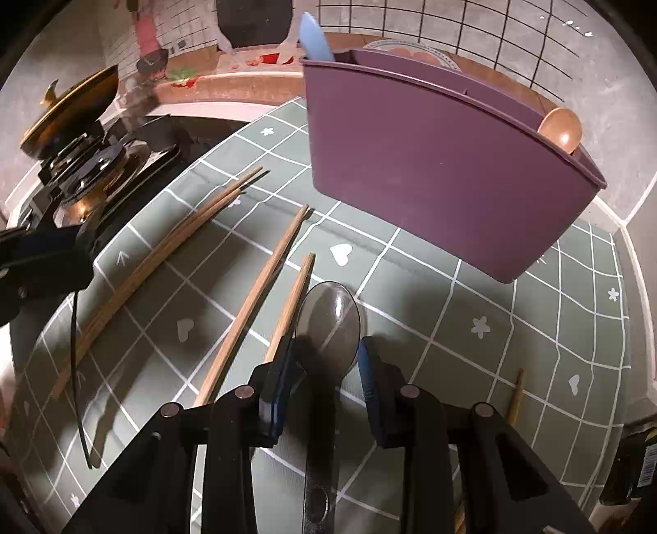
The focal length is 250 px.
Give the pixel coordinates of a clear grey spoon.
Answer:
(330, 316)

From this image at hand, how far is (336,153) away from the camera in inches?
6.01

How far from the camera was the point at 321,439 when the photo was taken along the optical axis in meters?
0.102

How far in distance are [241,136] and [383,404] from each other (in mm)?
272

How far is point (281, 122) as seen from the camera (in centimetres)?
24.5

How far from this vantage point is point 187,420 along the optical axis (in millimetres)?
64

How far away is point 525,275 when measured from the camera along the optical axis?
15.3 cm

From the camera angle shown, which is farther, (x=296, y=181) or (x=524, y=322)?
(x=296, y=181)

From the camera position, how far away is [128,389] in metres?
0.108

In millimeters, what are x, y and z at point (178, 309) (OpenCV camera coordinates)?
(-94, 19, 139)

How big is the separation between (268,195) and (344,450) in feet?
0.599

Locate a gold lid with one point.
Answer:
(69, 107)

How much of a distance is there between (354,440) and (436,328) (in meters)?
0.076

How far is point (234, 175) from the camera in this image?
20.5cm

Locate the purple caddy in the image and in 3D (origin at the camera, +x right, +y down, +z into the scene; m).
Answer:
(444, 181), at (0.066, -0.055, 0.124)

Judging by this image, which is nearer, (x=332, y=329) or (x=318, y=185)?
(x=332, y=329)

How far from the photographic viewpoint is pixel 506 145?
0.277ft

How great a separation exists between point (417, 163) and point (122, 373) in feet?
0.722

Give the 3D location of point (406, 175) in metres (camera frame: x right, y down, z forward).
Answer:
(0.047, -0.062, 0.136)

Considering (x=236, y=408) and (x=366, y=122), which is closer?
(x=236, y=408)
